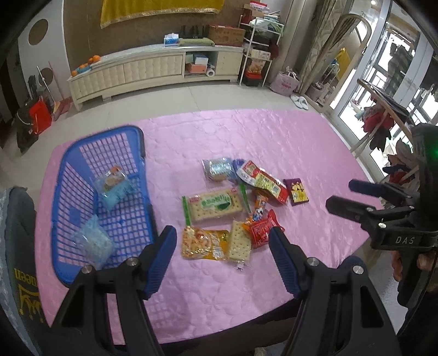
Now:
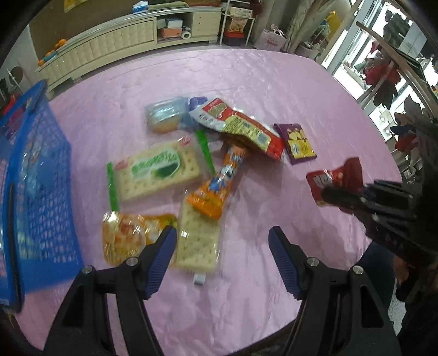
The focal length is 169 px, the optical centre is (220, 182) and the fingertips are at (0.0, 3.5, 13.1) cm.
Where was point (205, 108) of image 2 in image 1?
[243, 168]
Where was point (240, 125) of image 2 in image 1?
[263, 180]
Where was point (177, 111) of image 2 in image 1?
[227, 169]
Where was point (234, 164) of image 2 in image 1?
[263, 207]
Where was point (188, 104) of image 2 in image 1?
[232, 163]
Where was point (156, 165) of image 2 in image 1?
[217, 202]
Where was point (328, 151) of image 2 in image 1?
[318, 196]
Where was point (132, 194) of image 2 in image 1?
[202, 217]
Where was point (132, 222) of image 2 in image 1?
[202, 233]
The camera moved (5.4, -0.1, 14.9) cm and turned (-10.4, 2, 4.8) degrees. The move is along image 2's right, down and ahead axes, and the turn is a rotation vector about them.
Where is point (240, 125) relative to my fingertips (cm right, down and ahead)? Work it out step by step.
In image 1: (263, 180)
Lens distortion: too large to triangulate
Estimated depth: about 21.1 cm
Right of the camera: about 2.6 cm
Down from the camera: about -7.6 cm
From the fingertips = (right, down, depth) - fingertips = (2.6, -7.6, 21.1) - (0.0, 3.5, 13.1) = (2.6, -11.1, 8.0) cm
Between the fingers? no
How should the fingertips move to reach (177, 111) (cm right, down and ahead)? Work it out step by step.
In image 1: (227, 169)
Lens distortion: too large to triangulate
Estimated depth: about 21.3 cm
Right of the camera: about -6.0 cm
Down from the camera: about -9.9 cm
From the fingertips = (right, down, depth) - fingertips = (-6.0, -9.9, 21.3) - (0.0, 3.5, 13.1) = (-6.0, -13.4, 8.2) cm
Between the fingers? no
